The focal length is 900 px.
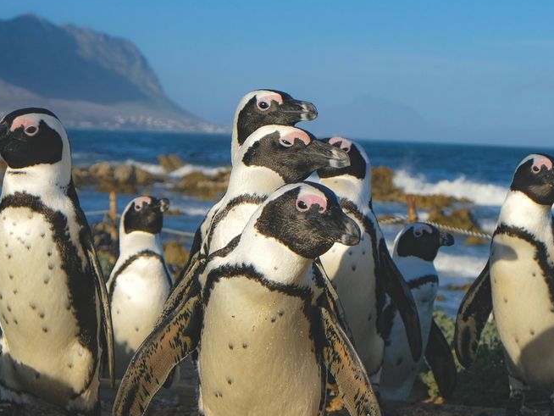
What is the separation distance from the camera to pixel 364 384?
3.56 m

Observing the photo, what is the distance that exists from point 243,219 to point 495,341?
3.29 metres

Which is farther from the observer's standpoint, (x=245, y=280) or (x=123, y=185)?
(x=123, y=185)

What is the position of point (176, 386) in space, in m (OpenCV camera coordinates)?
(-0.65, 1.16, 5.87)

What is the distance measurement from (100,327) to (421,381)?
2.87 metres

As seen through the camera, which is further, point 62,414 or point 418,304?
point 418,304

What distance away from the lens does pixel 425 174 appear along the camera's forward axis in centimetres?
4674

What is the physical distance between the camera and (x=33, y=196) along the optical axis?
421 cm

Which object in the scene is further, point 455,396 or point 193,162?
point 193,162

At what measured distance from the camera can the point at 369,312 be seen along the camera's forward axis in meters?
5.06

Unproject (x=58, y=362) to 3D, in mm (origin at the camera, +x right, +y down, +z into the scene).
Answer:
(-1048, 739, 4331)

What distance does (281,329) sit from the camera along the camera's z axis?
3362mm

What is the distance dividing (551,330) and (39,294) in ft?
8.98

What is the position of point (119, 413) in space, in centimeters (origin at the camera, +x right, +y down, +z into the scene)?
(-65, 84, 369)

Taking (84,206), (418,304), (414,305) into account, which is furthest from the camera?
(84,206)

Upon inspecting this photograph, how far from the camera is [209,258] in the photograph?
3534 millimetres

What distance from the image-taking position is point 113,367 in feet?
14.4

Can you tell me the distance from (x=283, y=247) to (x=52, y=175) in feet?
5.02

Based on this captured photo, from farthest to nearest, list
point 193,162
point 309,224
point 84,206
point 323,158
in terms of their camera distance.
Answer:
point 193,162, point 84,206, point 323,158, point 309,224

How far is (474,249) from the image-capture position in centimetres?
1625

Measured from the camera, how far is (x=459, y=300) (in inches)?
446

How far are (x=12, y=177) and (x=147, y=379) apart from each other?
1.22 metres

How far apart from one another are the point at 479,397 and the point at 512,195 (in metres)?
1.60
